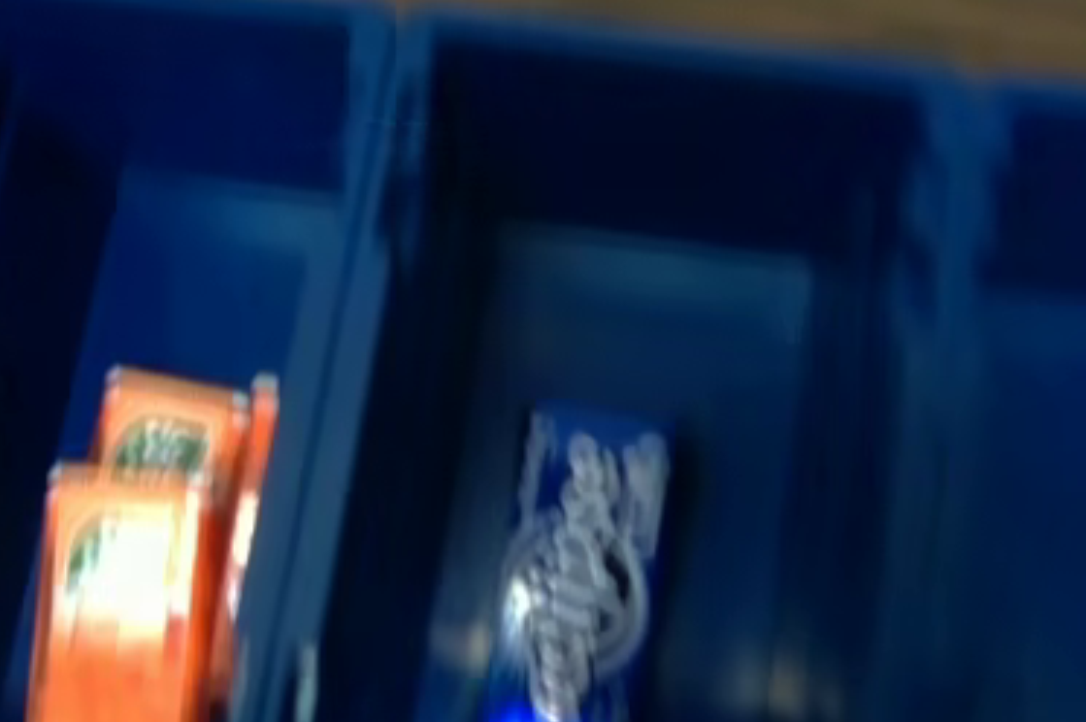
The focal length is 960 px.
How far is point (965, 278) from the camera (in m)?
0.155
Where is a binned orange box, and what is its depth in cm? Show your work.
Pixel: (132, 542)
Edge pixels: (38, 620), (207, 635)
Apparent span = √((207 - 38)² + (635 - 620)²) = 170 px
Actual span ≈ 3.6 cm
Distance = focal length · actual span / apparent span = 960 · 3.6 / 170 = 20.3 cm
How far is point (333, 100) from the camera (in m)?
0.196
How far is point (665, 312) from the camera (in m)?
0.235
